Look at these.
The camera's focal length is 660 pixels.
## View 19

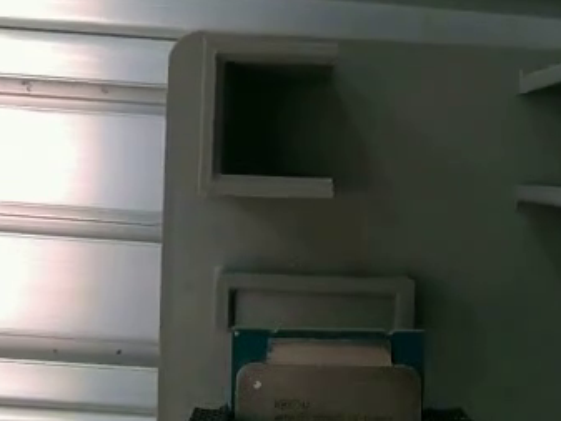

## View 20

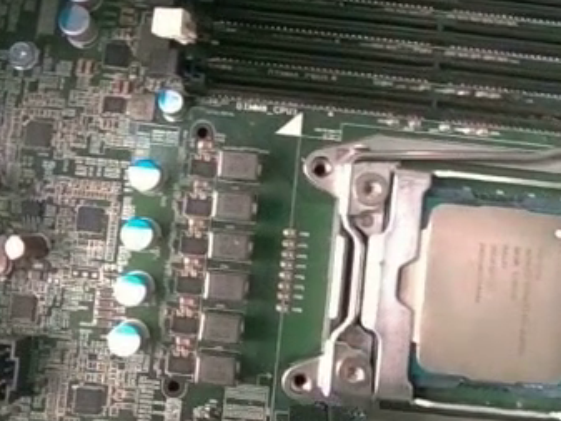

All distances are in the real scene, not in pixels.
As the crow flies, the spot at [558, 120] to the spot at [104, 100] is 4.9 inches.
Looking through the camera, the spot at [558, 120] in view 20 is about 7.0 inches away.
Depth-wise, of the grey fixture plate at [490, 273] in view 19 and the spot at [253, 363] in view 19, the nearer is the spot at [253, 363] in view 19.
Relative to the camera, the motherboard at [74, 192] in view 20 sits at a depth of 7.0 inches.
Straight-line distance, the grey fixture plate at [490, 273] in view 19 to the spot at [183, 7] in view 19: 4.9 inches.
